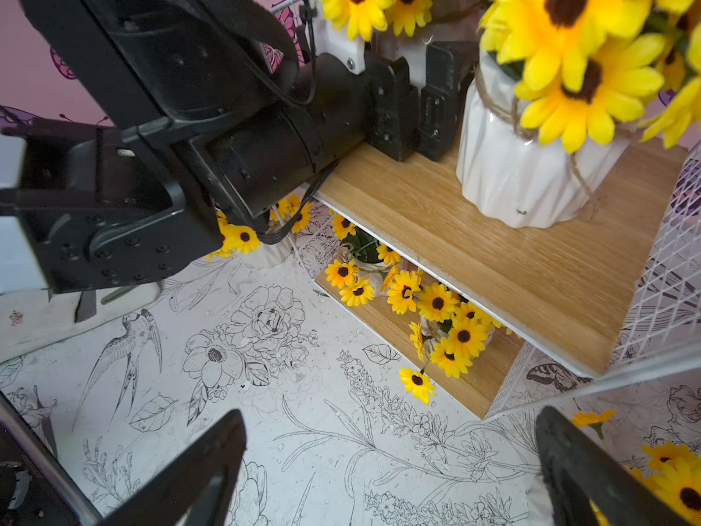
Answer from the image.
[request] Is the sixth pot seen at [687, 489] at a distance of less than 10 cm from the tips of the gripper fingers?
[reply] no
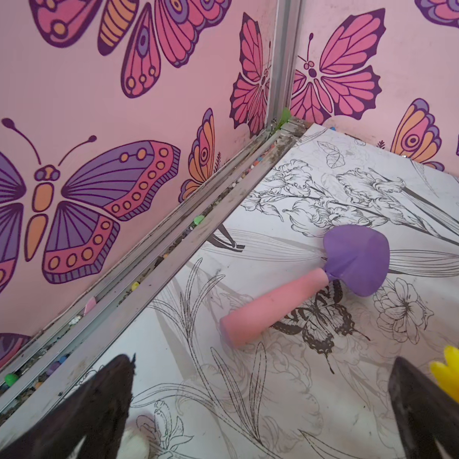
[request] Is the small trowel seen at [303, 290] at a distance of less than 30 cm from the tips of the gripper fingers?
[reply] yes
